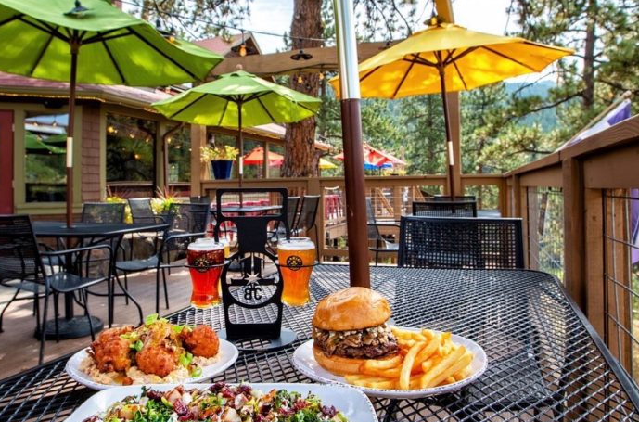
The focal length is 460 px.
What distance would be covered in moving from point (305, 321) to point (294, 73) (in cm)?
594

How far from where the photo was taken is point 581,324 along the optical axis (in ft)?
3.36

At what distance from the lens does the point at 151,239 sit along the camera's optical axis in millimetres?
6300

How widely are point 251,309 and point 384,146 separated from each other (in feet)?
88.5

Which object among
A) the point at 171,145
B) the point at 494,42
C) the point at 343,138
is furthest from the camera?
the point at 171,145

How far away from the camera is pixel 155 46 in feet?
11.7

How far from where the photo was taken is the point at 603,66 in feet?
28.8

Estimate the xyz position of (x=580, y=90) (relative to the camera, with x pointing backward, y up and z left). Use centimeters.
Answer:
(-1012, 266, -575)

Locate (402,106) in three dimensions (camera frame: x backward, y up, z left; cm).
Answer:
(-2873, 658, -518)

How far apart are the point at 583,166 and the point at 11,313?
171 inches

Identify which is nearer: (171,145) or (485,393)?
(485,393)

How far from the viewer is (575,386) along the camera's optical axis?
0.81 meters

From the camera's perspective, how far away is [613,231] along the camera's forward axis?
5.42 feet

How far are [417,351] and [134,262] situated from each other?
370 cm

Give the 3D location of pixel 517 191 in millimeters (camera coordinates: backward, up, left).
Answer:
(-4213, 179, -1818)

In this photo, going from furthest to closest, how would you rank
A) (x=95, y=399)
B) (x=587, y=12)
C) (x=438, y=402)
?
(x=587, y=12) → (x=438, y=402) → (x=95, y=399)

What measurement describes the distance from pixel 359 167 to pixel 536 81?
489 inches

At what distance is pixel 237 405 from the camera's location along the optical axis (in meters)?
0.58

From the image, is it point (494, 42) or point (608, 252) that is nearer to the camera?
point (608, 252)

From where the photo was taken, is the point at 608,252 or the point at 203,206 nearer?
the point at 608,252

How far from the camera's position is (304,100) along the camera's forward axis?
514 centimetres

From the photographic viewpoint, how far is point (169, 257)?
19.0ft

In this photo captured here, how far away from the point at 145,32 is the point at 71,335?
2.20m
